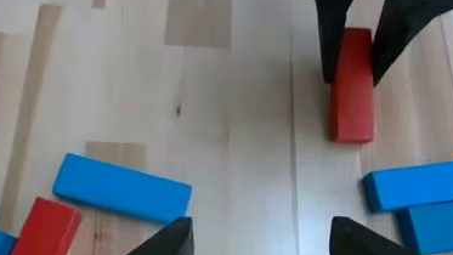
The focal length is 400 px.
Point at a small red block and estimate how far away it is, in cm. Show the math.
Location: (351, 88)
Opposite edges: (352, 28), (352, 142)
Size in the image = 142 - 28 = 114 px
True size ~ 7.6 cm
Distance = focal length * true size / size in the image = 400 * 7.6 / 114 = 26.7 cm
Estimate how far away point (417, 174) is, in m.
0.245
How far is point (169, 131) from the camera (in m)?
0.252
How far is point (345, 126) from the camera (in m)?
0.250
